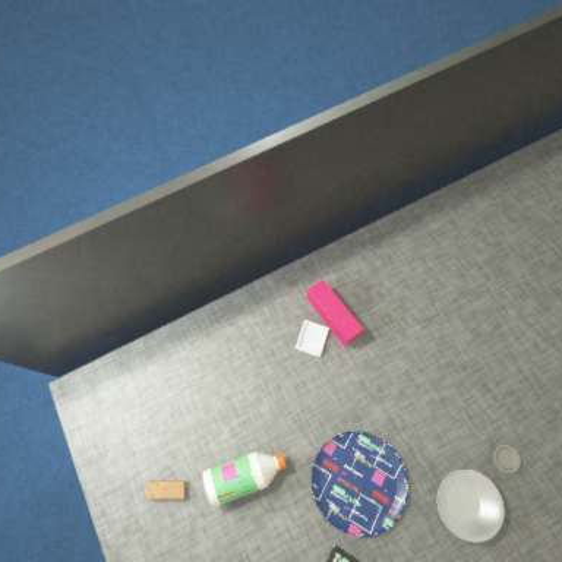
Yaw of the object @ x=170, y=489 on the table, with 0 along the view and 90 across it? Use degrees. 88°
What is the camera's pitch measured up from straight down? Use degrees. 20°
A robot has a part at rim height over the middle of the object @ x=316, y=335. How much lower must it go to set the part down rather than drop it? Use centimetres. 1.1 cm
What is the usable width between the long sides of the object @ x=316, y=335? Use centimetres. 4.9 cm
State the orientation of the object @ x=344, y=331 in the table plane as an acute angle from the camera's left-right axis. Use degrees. 54°
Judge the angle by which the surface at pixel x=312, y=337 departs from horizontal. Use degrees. 1°
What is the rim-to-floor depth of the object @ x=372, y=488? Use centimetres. 1.1 cm
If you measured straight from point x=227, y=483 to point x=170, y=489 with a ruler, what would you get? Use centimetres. 12.7 cm
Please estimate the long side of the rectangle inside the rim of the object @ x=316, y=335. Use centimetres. 6.0 cm
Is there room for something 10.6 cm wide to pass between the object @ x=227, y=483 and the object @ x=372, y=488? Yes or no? no
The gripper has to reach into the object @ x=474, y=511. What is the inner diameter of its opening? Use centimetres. 12.0 cm
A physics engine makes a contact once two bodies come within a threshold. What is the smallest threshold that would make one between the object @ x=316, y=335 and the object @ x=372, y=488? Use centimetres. 16.1 cm
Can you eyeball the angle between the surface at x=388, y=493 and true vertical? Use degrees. 89°
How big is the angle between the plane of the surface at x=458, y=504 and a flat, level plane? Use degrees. 0°
